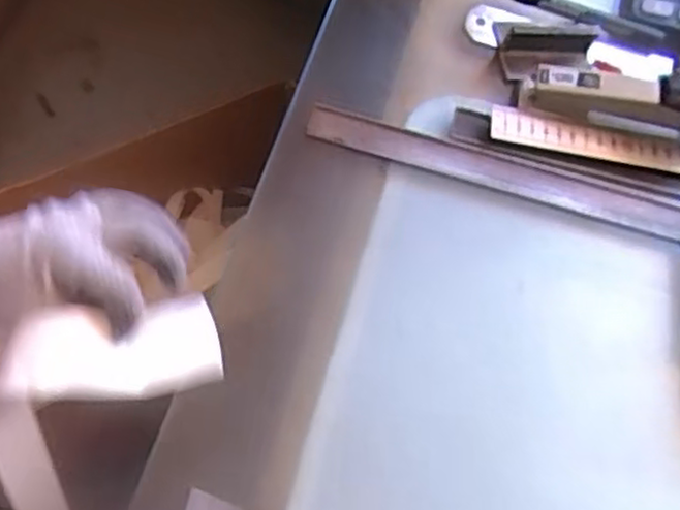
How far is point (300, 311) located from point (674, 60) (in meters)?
0.378

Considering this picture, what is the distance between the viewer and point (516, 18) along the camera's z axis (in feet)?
2.152

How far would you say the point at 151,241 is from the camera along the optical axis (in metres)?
0.439

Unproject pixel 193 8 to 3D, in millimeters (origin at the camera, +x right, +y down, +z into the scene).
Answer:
(-359, -610, 1740)

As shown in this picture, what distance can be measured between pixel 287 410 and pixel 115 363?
0.123 metres

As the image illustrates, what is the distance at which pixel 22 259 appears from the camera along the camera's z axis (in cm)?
41.0

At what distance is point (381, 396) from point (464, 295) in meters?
0.094

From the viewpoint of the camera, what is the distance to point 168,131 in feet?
3.004

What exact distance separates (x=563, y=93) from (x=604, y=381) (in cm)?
21.0

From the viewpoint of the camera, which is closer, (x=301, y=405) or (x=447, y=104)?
(x=301, y=405)

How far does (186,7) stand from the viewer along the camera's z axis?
1743 millimetres

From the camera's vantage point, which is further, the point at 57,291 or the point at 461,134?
the point at 461,134

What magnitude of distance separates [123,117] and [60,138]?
134mm

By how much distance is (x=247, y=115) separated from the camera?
914mm

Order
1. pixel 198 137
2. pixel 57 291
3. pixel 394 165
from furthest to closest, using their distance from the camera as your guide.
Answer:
pixel 198 137
pixel 394 165
pixel 57 291

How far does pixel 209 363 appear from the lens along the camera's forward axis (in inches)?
18.83

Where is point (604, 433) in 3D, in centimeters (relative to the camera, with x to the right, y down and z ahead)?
(16.8, 11.5, 54.8)

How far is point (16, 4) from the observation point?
5.086ft

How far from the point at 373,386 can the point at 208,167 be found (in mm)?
529

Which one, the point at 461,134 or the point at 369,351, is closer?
the point at 369,351

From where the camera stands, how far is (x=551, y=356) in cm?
55.0

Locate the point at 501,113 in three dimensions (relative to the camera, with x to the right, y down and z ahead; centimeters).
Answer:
(12.0, -11.1, 59.6)

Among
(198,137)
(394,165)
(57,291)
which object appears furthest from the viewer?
(198,137)
